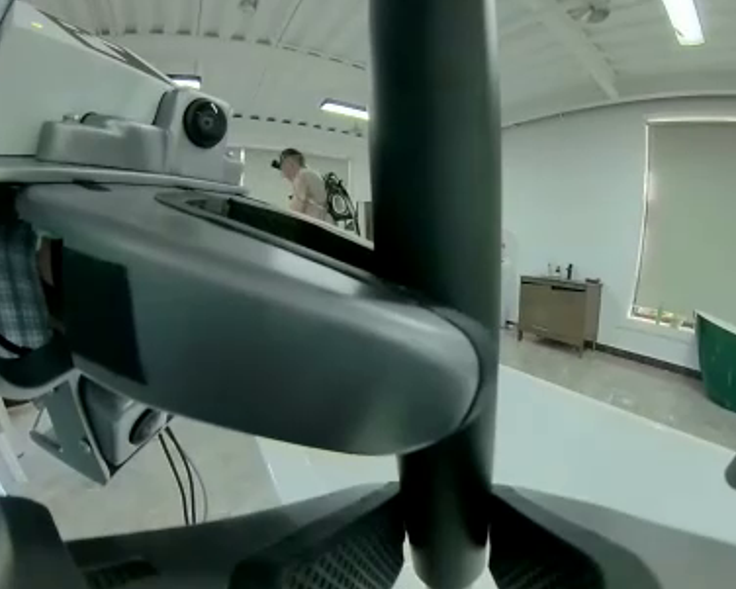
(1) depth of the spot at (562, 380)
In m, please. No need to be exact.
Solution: About 1.97m.
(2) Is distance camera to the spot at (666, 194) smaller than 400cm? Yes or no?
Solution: yes
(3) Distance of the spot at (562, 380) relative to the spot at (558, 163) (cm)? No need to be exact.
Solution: Around 250cm, point to point.
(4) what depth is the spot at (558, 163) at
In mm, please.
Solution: Approximately 2824mm.
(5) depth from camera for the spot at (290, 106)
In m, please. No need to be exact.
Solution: Maybe 3.78m.
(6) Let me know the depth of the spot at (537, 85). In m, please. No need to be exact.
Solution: 2.53m or so.
